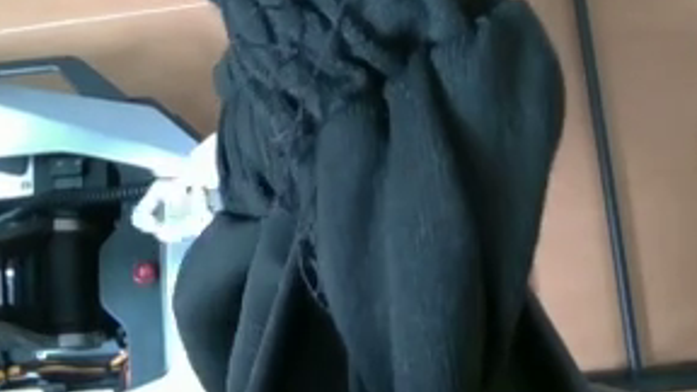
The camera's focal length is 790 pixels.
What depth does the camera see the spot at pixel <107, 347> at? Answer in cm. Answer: Approximately 102.3 centimeters.
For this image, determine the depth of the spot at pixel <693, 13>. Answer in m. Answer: The spot at pixel <693, 13> sits about 1.208 meters away.
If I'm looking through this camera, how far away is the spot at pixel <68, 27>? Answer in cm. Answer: I'd say 135.9 centimeters.
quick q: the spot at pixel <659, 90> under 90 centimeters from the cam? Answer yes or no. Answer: no
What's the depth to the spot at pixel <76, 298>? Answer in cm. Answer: 100.9 centimeters, roughly.
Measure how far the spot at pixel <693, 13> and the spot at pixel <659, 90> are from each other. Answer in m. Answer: roughly 0.132 meters
